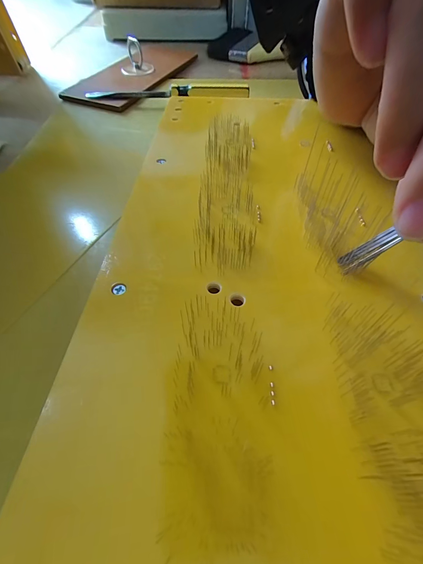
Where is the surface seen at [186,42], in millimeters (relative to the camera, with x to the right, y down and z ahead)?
(-40, -378, 421)

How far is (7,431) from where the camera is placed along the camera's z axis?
115 mm

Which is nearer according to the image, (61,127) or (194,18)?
(61,127)

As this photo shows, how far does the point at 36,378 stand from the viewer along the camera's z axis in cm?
13.0

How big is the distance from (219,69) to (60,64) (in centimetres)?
30.2

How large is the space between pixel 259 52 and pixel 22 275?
15.83 inches

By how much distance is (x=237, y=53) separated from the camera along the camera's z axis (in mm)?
366

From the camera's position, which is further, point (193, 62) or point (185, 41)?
point (185, 41)

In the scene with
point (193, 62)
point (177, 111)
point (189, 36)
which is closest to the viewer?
point (177, 111)

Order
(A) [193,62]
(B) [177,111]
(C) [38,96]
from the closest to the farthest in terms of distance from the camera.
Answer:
(B) [177,111] < (C) [38,96] < (A) [193,62]

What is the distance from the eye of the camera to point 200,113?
0.211 metres

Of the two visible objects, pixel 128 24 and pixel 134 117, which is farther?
pixel 128 24

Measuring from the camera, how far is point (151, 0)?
0.406 m

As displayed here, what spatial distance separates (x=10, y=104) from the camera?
0.984ft

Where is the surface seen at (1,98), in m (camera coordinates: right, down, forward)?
(-0.240, -0.210, 0.306)

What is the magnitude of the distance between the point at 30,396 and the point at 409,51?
18.2 cm

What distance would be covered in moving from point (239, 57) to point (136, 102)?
18.6 centimetres

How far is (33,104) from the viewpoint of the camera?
294mm

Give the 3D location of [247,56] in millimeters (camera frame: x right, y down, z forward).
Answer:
(49, -305, 361)

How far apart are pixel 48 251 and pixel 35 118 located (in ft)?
0.525

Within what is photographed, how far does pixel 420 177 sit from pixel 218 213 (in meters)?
0.077

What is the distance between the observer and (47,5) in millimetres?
574

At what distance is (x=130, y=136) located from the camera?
0.848 ft
